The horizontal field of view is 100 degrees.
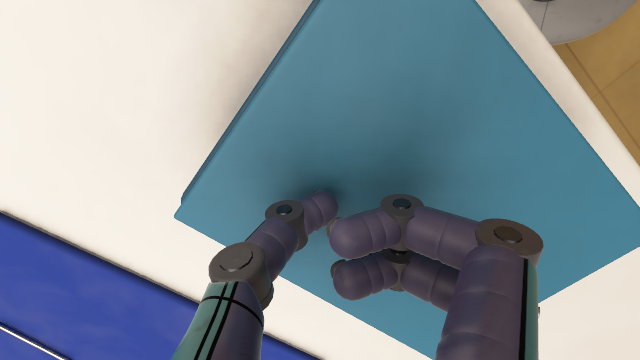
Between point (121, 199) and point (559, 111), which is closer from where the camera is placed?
point (559, 111)

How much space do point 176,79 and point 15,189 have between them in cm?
13.2

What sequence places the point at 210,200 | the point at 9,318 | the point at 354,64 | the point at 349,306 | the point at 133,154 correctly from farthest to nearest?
the point at 9,318, the point at 133,154, the point at 349,306, the point at 210,200, the point at 354,64

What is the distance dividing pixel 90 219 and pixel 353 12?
0.670 ft

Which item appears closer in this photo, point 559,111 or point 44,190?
point 559,111

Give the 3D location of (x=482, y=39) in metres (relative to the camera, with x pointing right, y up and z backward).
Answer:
(0.045, 0.039, -0.075)

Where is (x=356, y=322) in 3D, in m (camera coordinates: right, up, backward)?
(0.031, -0.121, -0.229)

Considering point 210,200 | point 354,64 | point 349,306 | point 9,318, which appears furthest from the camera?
point 9,318

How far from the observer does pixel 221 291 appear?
56mm

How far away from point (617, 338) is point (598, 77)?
3.157ft

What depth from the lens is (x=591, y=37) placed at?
2.581ft

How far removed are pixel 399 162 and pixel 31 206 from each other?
22.7cm

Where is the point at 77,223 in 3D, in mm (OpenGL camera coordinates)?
(-161, -29, -179)

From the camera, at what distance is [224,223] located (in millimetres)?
104

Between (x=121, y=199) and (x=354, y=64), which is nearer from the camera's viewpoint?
(x=354, y=64)

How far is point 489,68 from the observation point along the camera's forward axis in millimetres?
78

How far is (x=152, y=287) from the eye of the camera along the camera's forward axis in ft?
0.66

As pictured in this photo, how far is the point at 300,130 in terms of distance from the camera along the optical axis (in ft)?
0.28

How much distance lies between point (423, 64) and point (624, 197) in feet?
0.31

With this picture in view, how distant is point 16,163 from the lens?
15.8 centimetres

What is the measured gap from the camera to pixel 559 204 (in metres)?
0.10

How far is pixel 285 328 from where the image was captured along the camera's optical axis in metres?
0.23
